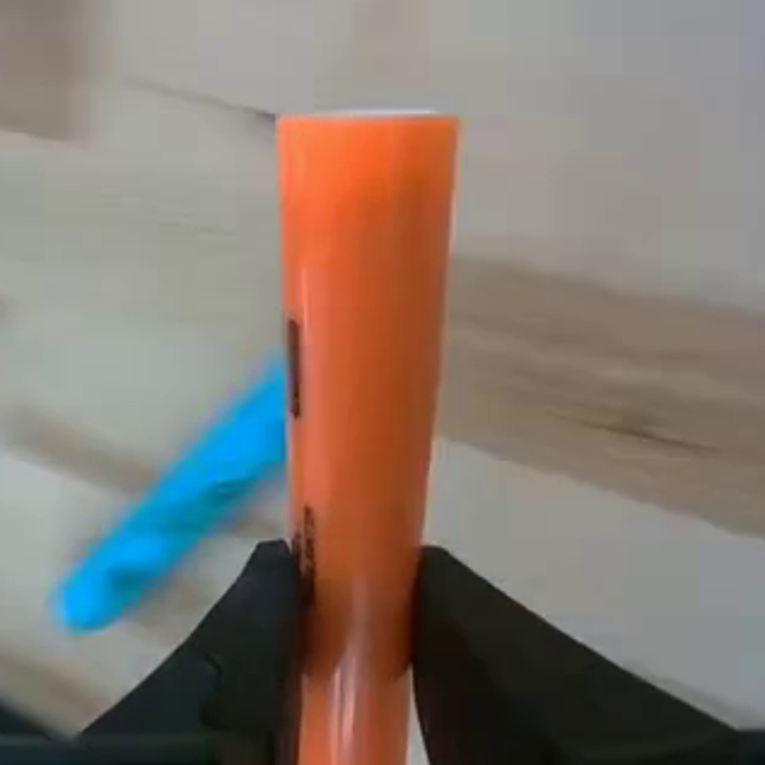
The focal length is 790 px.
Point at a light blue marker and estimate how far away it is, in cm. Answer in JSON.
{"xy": [235, 457], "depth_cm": 17.2}
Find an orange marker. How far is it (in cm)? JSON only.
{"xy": [363, 158], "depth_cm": 7.4}
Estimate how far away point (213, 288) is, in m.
0.179
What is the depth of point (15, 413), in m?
0.222
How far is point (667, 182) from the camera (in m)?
0.132
